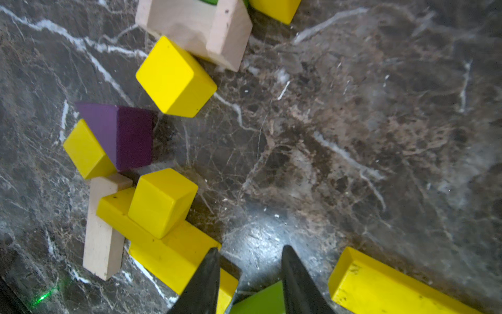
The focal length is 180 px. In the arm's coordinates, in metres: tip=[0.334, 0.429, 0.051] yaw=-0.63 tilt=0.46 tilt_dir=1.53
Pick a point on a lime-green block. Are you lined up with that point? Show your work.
Lime-green block: at (260, 299)
Going straight down, the gripper lands at: (263, 225)
Error right in the image ≈ 0.001 m
Error up in the image ≈ -0.047 m
Image right, in the arm's axes = (cos(yaw), sin(yaw)) = (cos(-0.63), sin(-0.63)) = (0.808, -0.589)
Image up, in the arm's axes = (-sin(yaw), cos(yaw)) = (0.589, 0.808)
Move = error right · image right + error up · image up = 0.001 · (0.808, -0.589) + (-0.047) · (0.589, 0.808) = (-0.027, -0.039) m
Target = tip + move = (0.334, 0.429) + (-0.027, -0.039) = (0.307, 0.390) m
Length of the move = √((-0.027)² + (-0.039)²) = 0.047 m
Lined up (within 0.02 m)? 0.047 ≥ 0.02, so no
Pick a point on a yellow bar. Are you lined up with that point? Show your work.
Yellow bar: at (380, 285)
Going straight down, the gripper lands at: (263, 225)
Error right in the image ≈ 0.070 m
Error up in the image ≈ -0.018 m
Image right, in the arm's axes = (cos(yaw), sin(yaw)) = (cos(-0.63), sin(-0.63)) = (0.808, -0.589)
Image up, in the arm's axes = (-sin(yaw), cos(yaw)) = (0.589, 0.808)
Move = error right · image right + error up · image up = 0.070 · (0.808, -0.589) + (-0.018) · (0.589, 0.808) = (0.046, -0.056) m
Target = tip + move = (0.334, 0.429) + (0.046, -0.056) = (0.380, 0.373) m
Length of the move = √(0.046² + (-0.056)²) = 0.072 m
Lined up (within 0.02 m)? 0.072 ≥ 0.02, so no
